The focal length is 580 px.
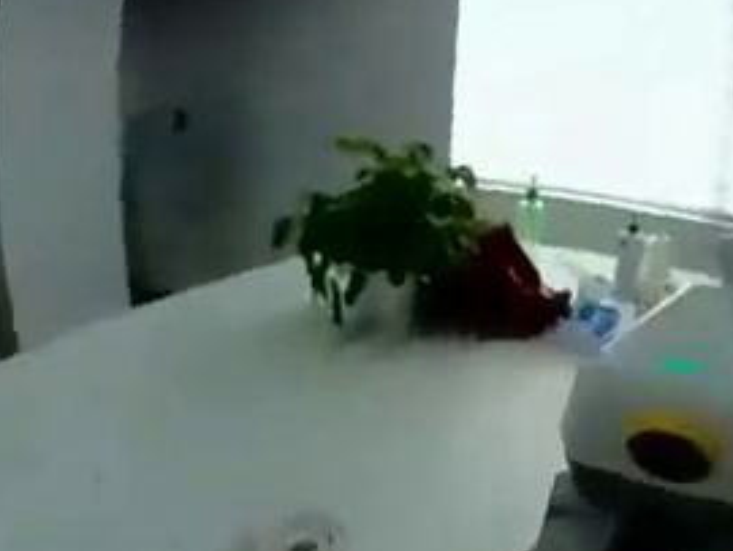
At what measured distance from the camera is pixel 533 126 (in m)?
2.362

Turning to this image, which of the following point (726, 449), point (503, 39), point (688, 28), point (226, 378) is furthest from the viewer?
point (503, 39)

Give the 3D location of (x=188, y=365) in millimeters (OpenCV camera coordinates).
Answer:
(-303, 138, 934)

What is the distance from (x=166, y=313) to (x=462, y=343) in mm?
661

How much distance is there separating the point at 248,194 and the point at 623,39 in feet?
6.857

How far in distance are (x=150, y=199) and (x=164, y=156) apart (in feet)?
1.055

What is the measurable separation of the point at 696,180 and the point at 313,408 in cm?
194.0

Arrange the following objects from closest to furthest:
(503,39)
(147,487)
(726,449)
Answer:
(726,449) → (147,487) → (503,39)

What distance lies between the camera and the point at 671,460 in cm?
12.8

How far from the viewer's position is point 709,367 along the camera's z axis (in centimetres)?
12.0

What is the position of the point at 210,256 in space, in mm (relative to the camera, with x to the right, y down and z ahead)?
(-962, -148, 3478)

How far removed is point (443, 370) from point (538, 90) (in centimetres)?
181.8

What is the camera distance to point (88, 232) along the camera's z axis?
2.807 m

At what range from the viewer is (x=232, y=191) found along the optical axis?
328.7 centimetres

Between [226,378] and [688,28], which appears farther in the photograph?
[688,28]

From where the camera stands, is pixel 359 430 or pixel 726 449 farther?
pixel 359 430

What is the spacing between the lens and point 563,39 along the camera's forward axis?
220.0 cm

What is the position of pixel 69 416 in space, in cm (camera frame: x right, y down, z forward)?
(-45.3, 18.1, 76.4)

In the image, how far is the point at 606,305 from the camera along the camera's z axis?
102.5cm

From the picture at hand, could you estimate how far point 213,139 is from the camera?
10.769 feet

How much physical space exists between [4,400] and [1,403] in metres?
0.014

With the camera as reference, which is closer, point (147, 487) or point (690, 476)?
point (690, 476)

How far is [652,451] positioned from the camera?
5.14 inches
